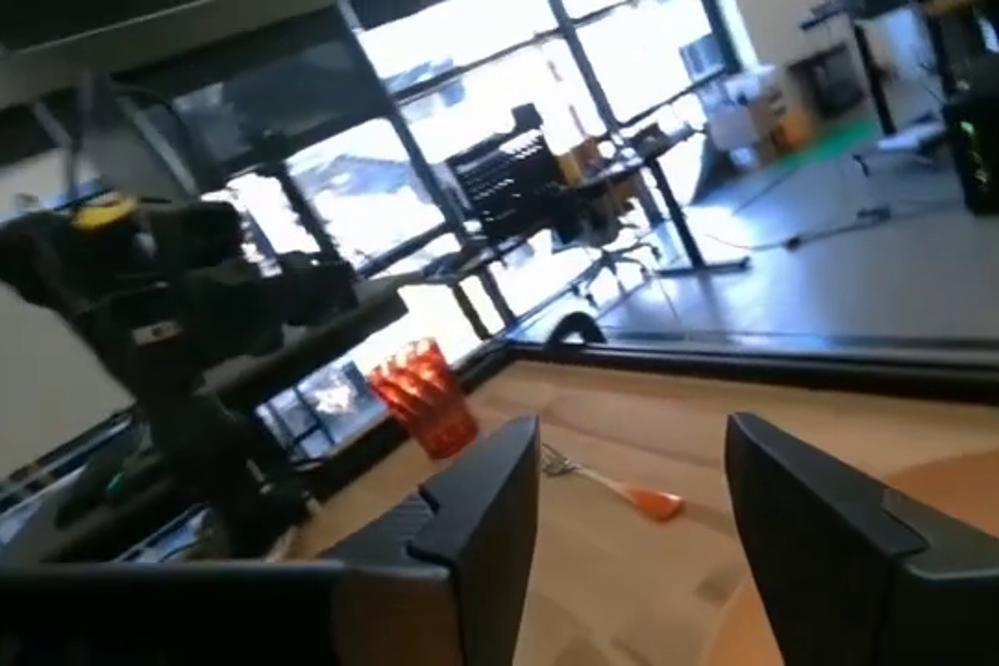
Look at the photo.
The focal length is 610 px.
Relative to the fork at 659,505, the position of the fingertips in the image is higher.
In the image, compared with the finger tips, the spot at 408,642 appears lower.
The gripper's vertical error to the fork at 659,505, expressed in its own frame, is 197 mm down.
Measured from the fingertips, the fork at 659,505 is 320 mm away.
